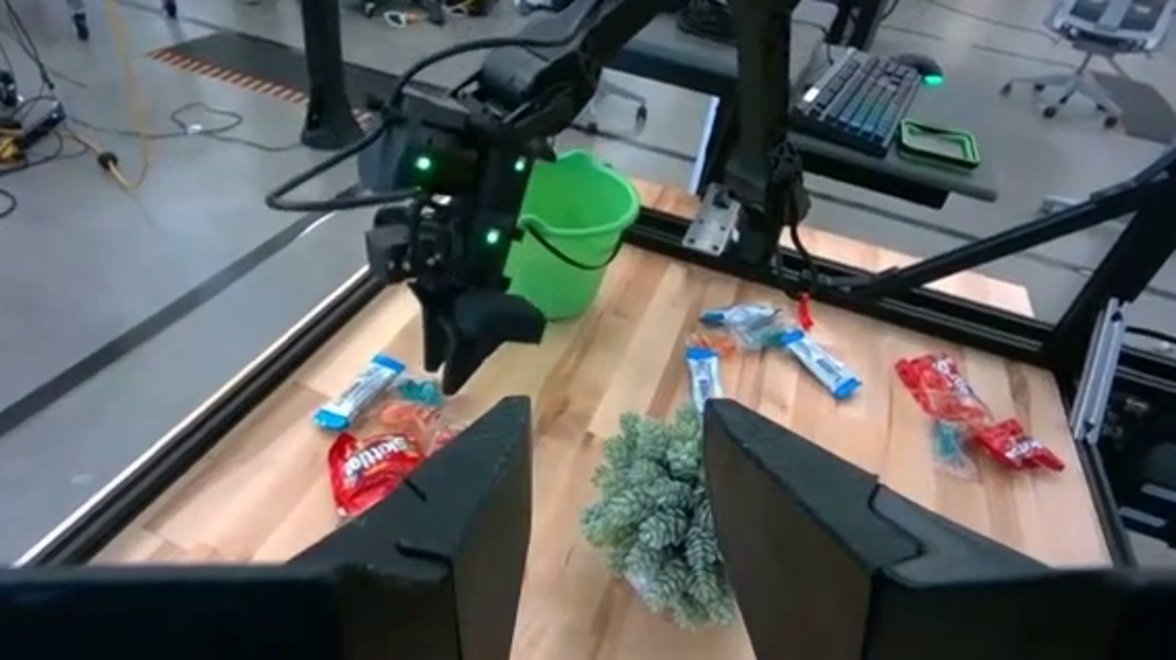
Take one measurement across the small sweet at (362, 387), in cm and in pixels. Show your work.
Physical size ≈ 9.1 cm
Edge pixels: (323, 427), (391, 359)
Size in pixels = √((391 - 323)² + (427 - 359)²) = 96 px
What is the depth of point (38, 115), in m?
2.669
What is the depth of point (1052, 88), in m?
4.181
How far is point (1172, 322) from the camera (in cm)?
247.2
